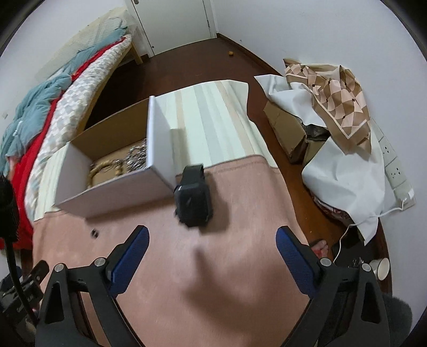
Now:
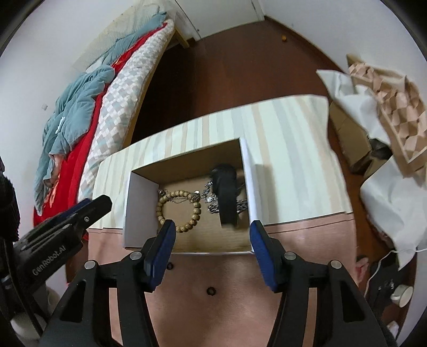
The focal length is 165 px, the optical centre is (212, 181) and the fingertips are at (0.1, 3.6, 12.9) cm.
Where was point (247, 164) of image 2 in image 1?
[152, 113]
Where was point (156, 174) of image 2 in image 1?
[87, 147]
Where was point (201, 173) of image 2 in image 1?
[126, 143]
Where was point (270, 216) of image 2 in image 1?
[182, 166]
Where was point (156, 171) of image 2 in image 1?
[86, 143]
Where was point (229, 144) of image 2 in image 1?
[142, 105]
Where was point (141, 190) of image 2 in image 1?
[73, 159]
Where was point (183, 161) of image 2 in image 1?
[108, 129]
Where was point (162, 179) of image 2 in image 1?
[94, 153]
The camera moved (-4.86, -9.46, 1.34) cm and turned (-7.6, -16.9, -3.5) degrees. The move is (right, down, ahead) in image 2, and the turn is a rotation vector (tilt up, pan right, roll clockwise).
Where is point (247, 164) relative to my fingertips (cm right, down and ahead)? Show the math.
Same point in image 1: (152, 113)
Lens distortion: too large to triangulate
Estimated depth ~ 15.9 cm
Right of the camera = (x - centre x) * depth / focal length = (247 - 212) * 15.9 / 165 = 3.4 cm
Down from the camera = (y - centre y) * depth / focal length = (164 - 181) * 15.9 / 165 = -1.6 cm
From the fingertips = (right, down, depth) - fingertips = (3.4, -1.6, 15.9) - (0.1, 3.6, 12.9) = (3.3, -5.2, 3.0) cm
Between the fingers? no
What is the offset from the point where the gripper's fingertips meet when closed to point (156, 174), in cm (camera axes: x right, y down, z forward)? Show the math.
Same point in image 1: (87, 147)
Lens distortion: too large to triangulate
Estimated depth ~ 25.0 cm
Right of the camera ~ -8.8 cm
Down from the camera ~ -1.1 cm
From the fingertips = (right, down, depth) - fingertips = (-8.8, -1.1, 25.0) - (0.1, 3.6, 12.9) = (-8.9, -4.7, 12.1) cm
Between the fingers? no
